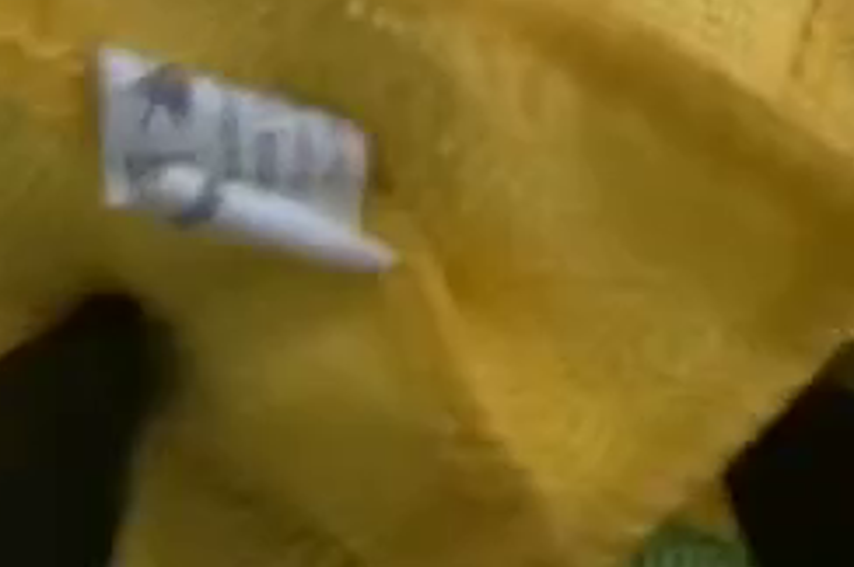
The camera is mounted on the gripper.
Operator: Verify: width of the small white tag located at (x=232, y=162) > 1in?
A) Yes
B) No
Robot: B) No
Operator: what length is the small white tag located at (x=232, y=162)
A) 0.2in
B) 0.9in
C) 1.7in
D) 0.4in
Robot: B) 0.9in
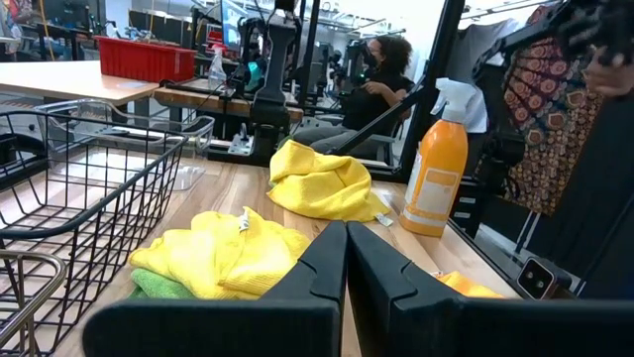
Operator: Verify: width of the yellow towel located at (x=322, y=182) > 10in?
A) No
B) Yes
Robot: A) No
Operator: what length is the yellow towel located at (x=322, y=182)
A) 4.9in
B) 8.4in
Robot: B) 8.4in
